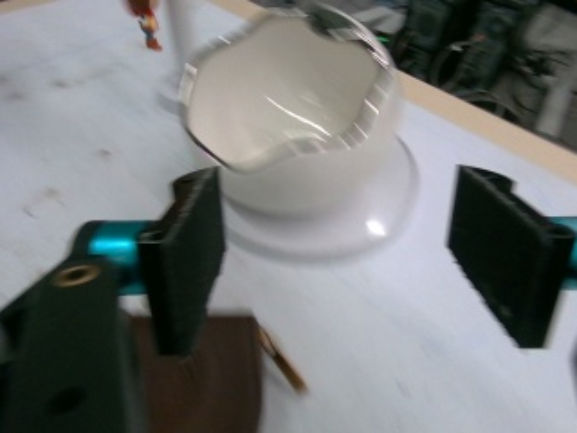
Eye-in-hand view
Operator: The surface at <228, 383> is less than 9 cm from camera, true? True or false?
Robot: False
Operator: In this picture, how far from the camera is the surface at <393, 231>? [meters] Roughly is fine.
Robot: Maybe 0.27 m.
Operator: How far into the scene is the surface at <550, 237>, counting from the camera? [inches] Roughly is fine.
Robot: About 3 in.
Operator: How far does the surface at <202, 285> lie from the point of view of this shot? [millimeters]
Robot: The depth is 91 mm.
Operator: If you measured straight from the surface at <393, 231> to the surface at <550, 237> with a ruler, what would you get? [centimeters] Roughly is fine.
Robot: ~20 cm
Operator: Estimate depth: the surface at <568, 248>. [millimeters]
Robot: The surface at <568, 248> sits about 71 mm away.
